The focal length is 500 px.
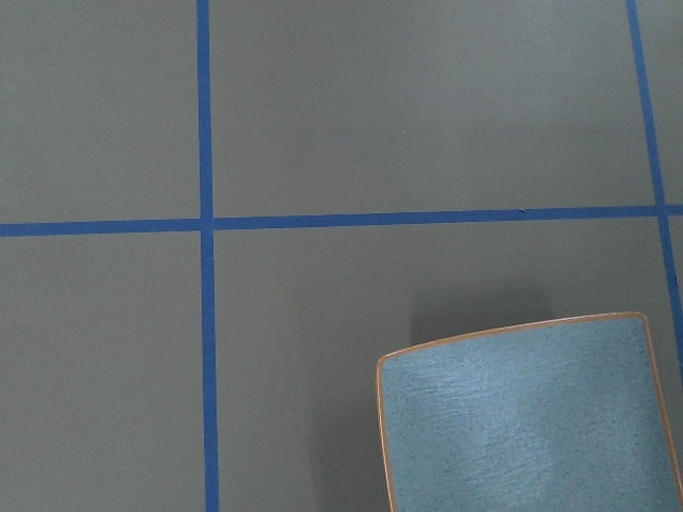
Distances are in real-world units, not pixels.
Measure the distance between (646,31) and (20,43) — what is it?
562 millimetres

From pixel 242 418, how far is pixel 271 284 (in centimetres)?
10.7

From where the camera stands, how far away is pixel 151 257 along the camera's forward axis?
15.45 inches

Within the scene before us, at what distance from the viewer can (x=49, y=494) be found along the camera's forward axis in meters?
0.361

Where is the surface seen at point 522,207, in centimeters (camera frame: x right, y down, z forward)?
(15.9, -4.5, 43.5)

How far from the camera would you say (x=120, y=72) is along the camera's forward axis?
1.341 feet

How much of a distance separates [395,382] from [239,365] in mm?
126

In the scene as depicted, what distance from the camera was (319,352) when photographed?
0.398 m

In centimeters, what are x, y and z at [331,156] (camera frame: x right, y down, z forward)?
(-0.9, -8.7, 42.1)

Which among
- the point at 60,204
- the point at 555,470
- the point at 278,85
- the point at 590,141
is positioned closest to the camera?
the point at 555,470

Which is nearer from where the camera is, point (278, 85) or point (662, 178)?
point (278, 85)

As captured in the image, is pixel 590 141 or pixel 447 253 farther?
pixel 590 141

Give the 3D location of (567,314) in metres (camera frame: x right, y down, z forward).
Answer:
(0.195, 0.048, 0.427)

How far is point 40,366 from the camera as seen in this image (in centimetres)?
37.2

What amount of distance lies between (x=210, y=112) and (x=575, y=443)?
0.387 m

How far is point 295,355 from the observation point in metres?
0.396

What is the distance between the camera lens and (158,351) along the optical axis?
38.4cm

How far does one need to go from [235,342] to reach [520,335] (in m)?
0.216

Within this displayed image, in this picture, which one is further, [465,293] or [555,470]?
[465,293]

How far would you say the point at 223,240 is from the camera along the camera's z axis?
1.316 ft

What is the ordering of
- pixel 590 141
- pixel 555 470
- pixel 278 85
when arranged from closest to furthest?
pixel 555 470 → pixel 278 85 → pixel 590 141

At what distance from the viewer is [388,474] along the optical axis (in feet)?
1.114

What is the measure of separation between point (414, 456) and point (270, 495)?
4.68 inches
